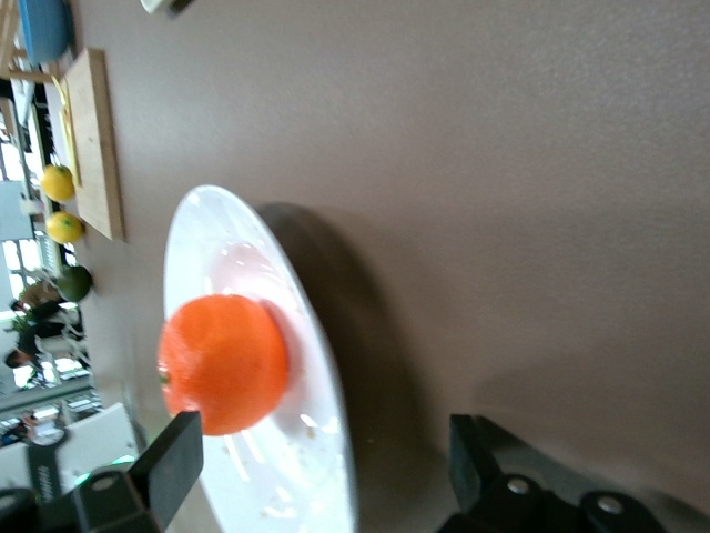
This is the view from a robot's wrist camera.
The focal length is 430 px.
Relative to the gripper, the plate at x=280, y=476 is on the left.
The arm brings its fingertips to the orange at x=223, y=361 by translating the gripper 51 millimeters left, 13 millimeters up and 35 millimeters forward.
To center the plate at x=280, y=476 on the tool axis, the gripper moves 35 millimeters left and 74 millimeters down.
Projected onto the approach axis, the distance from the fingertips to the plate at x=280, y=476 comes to 83 millimeters.
